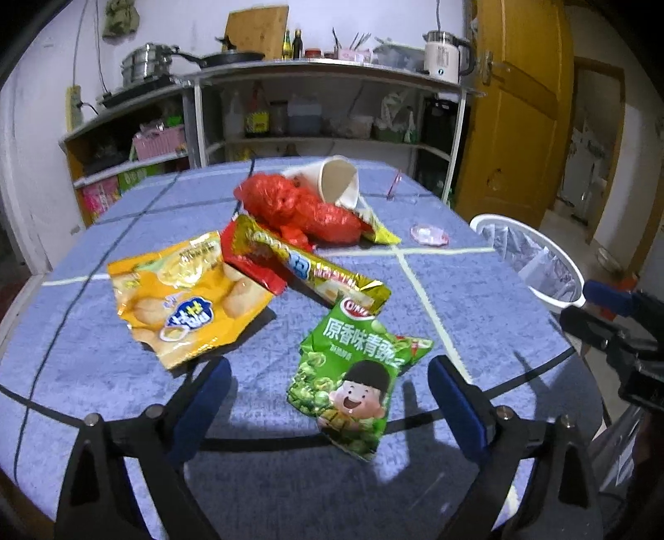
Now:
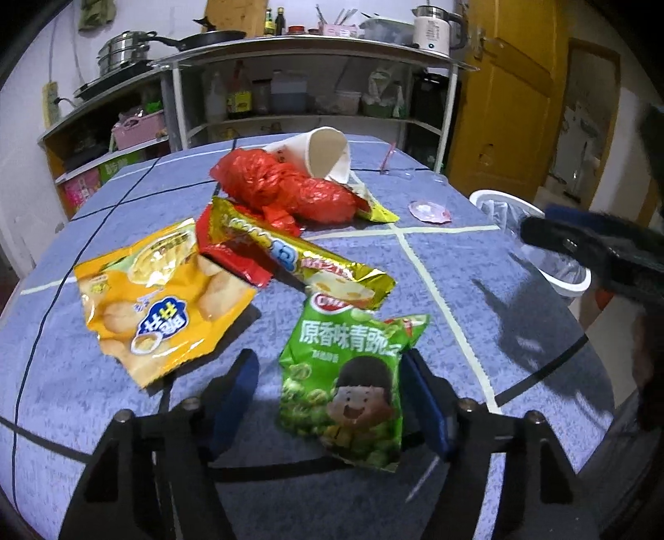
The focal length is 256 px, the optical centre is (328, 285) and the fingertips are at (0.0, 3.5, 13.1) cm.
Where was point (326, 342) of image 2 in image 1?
[344, 340]
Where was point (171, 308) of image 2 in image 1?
[197, 307]
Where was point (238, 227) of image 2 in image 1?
[261, 240]
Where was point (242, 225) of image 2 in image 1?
[264, 239]
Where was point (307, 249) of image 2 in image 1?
[319, 262]
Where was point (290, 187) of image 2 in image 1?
[305, 210]
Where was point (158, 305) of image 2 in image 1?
[185, 303]
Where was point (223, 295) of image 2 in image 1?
[245, 297]
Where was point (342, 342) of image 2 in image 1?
[358, 345]
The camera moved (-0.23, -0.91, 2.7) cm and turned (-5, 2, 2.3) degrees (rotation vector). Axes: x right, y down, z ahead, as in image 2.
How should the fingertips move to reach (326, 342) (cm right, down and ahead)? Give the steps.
In image 1: (344, 340)
Lens distortion: small
Without the rotation = (344, 340) rotated by (5, -2, -2.3) degrees = (337, 316)
Shift in y = 316 - 342 = -26 px
Pixels from centre = 316 - 285 = 31 px
Depth = (focal length × move down - pixels from centre × move ahead) / shift = (256 × (-0.91) - 31 × 2.7) / (-26) = (-232.96 - 83.7) / (-26) = -316.66 / (-26) = 12.2 cm
Right of the camera = (x - centre x) × depth / focal length = (326 - 328) × 12.2 / 256 = -0.1 cm
Down from the camera = (y - centre y) × depth / focal length = (342 - 285) × 12.2 / 256 = 2.7 cm
From the fingertips = (right, down, depth) - fingertips = (-0.1, 2.7, 12.2) - (0.0, 3.5, 13.1) = (-0.1, -0.8, -0.9) cm
If I closed now, would that point be between the fingertips? yes
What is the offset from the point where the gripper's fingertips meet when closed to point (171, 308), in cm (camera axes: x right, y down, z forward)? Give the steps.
In image 1: (197, 307)
Lens distortion: significant, but it mostly cancels in the depth
Without the rotation = (197, 307) rotated by (5, -2, -2.3) degrees = (187, 290)
Shift in y = 290 - 308 = -18 px
Pixels from centre = 290 - 285 = 5 px
Depth = (focal length × move down - pixels from centre × move ahead) / shift = (256 × (-0.91) - 5 × 2.7) / (-18) = (-232.96 - 13.5) / (-18) = -246.46 / (-18) = 13.7 cm
Right of the camera ≈ -9.8 cm
Down from the camera ≈ 1.5 cm
From the fingertips = (right, down, depth) - fingertips = (-9.8, 1.5, 13.7) - (0.0, 3.5, 13.1) = (-9.8, -2.0, 0.6) cm
If I closed now, would that point be between the fingertips? no
